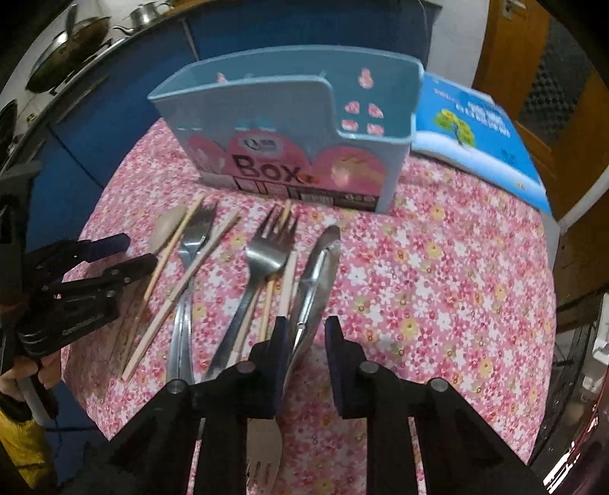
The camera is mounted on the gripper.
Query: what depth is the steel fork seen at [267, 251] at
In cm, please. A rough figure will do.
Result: Roughly 16 cm.
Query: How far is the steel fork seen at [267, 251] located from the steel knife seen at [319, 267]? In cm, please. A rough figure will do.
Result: Approximately 4 cm.
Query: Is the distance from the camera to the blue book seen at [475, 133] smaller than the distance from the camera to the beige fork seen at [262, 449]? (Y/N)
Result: N
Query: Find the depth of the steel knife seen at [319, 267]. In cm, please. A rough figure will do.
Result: It's 16 cm away.
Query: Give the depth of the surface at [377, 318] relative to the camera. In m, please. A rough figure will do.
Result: Roughly 0.14 m.
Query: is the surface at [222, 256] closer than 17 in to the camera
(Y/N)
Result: Y
